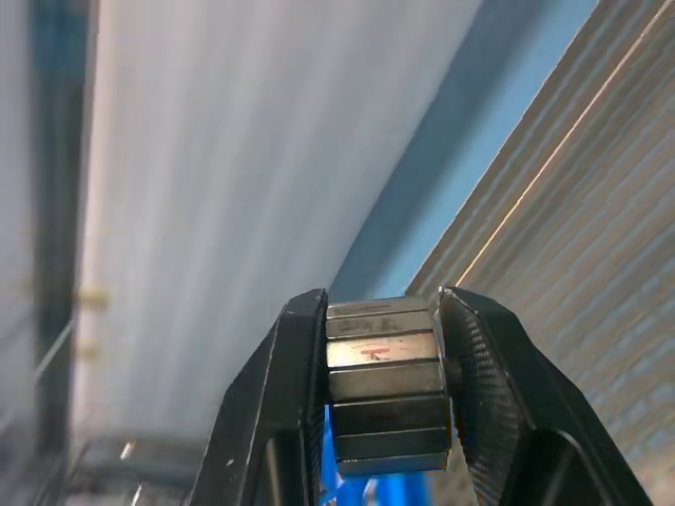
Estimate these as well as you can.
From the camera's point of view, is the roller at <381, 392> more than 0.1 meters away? no
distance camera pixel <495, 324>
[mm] 77 millimeters
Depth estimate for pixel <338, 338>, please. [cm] 8.6 centimeters
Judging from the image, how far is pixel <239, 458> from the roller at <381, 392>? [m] 0.031 meters
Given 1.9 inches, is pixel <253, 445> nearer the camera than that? no
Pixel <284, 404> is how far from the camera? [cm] 6.4 centimeters
